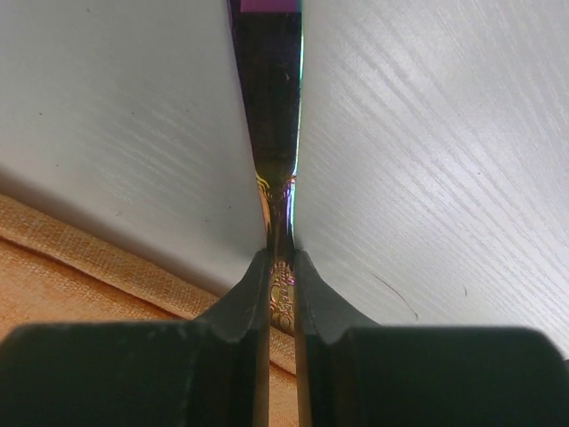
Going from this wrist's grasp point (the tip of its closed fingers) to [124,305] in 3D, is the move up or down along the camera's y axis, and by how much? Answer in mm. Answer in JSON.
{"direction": "down", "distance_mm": 19}

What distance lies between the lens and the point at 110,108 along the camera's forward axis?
10.7 centimetres

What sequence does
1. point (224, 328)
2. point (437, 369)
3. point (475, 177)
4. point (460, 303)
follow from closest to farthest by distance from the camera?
point (437, 369) → point (224, 328) → point (475, 177) → point (460, 303)

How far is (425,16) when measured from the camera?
91 mm

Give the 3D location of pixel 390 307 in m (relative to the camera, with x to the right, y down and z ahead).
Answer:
(0.053, 0.045, 0.175)

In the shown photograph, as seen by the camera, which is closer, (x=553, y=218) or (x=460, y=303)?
(x=553, y=218)

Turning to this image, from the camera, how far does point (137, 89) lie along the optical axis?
0.338 ft

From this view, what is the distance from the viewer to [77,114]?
10.8 cm

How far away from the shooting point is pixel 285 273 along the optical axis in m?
0.150

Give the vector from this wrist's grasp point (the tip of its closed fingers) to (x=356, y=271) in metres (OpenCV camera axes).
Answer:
(0.033, 0.007, 0.007)

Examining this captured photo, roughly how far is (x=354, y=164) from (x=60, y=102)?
0.314ft

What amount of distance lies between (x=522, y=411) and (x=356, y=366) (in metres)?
0.014

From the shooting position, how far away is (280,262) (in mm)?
147

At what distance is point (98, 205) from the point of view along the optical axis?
0.431ft

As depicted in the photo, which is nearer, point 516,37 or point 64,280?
point 516,37

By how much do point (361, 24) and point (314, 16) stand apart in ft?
0.042

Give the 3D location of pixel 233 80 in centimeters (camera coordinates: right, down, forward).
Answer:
(-1.5, -4.1, 10.2)

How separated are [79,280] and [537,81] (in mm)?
171

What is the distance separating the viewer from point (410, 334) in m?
0.033

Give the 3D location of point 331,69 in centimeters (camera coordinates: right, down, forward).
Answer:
(1.3, -4.3, 10.0)

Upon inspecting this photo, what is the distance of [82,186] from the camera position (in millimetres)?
125

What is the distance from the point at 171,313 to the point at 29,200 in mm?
71

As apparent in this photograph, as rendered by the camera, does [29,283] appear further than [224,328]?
Yes

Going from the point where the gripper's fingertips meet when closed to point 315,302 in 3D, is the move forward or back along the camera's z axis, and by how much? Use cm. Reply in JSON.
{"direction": "back", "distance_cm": 6.0}

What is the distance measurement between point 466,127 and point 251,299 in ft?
0.286

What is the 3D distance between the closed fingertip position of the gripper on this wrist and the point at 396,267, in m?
0.051

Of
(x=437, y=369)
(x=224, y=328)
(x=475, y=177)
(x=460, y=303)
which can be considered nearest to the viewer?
(x=437, y=369)
